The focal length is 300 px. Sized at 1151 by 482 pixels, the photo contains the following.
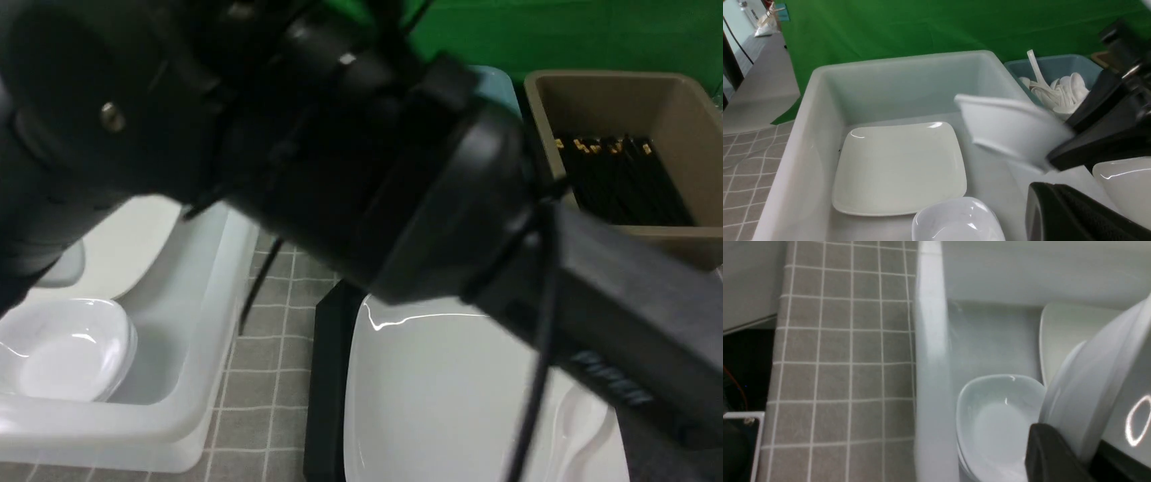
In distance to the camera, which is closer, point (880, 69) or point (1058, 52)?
point (880, 69)

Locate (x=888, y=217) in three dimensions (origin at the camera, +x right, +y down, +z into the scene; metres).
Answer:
(-0.085, 0.160, 0.519)

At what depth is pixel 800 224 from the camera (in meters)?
0.421

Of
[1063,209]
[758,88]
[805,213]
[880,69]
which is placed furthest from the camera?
[758,88]

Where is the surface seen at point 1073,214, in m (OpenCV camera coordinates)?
(0.040, 0.027, 0.091)

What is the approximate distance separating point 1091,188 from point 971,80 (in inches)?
16.57

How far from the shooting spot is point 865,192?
0.557 m

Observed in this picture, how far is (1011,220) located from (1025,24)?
0.481 meters

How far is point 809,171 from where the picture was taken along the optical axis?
486 millimetres

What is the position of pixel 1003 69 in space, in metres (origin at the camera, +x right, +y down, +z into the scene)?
(0.138, -0.117, 0.643)

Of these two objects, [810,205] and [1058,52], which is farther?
[1058,52]

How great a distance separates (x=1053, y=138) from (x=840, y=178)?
0.442m

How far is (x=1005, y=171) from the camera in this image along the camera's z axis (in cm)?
60.1

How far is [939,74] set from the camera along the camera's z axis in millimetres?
715

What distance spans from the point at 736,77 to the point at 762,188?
0.763 m

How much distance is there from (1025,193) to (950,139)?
7.48 inches

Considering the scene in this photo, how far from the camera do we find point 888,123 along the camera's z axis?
2.458 ft

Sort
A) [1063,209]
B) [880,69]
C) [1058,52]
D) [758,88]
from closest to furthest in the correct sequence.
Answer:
[1063,209] < [880,69] < [1058,52] < [758,88]

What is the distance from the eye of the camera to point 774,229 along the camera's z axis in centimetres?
35.1

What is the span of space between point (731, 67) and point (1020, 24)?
1063mm

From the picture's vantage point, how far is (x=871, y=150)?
0.645 m

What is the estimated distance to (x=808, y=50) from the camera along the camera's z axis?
2.265 ft

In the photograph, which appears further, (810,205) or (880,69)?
(880,69)
